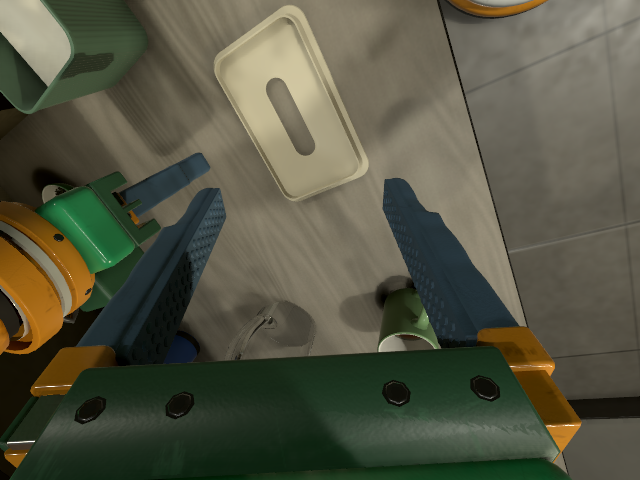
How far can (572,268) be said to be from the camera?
1.20 meters

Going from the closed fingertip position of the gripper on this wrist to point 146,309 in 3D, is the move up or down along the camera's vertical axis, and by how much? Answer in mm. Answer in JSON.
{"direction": "down", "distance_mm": 41}

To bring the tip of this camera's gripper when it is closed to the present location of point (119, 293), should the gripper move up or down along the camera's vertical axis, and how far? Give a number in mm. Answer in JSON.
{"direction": "down", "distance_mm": 37}

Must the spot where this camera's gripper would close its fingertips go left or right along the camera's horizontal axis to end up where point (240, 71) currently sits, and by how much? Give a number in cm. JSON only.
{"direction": "left", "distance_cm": 8.6}

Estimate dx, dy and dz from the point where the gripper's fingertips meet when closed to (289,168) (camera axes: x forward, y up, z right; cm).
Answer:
(27.1, 7.4, -3.2)

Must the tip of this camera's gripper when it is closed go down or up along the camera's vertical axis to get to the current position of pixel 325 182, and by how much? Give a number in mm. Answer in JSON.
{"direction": "up", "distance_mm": 55}

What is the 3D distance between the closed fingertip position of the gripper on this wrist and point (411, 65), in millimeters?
266

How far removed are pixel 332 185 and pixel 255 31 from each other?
19.7 centimetres

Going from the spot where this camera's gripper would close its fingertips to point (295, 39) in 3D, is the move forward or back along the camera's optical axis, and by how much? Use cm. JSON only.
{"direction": "forward", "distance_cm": 19.0}

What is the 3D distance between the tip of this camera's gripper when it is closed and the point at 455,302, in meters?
0.10

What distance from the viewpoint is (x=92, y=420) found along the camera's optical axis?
0.177 feet

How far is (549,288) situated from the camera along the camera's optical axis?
49.81 inches

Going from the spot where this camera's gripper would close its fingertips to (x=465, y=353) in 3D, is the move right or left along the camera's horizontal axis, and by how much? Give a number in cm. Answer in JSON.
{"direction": "right", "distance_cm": 3.6}

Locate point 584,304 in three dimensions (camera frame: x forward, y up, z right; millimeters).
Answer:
(1263, -249, 1021)

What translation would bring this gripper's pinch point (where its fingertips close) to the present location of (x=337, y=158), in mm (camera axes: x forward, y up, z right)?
(247, 82, 31)

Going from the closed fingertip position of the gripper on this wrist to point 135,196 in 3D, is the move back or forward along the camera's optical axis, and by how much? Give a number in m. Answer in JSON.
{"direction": "forward", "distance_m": 0.045}

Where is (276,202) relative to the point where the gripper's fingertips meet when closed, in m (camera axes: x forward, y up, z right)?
(0.311, 0.033, -0.055)

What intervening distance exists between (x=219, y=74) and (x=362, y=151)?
0.20 metres

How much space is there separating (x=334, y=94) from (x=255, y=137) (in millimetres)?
117

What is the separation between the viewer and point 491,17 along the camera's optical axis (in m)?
0.85
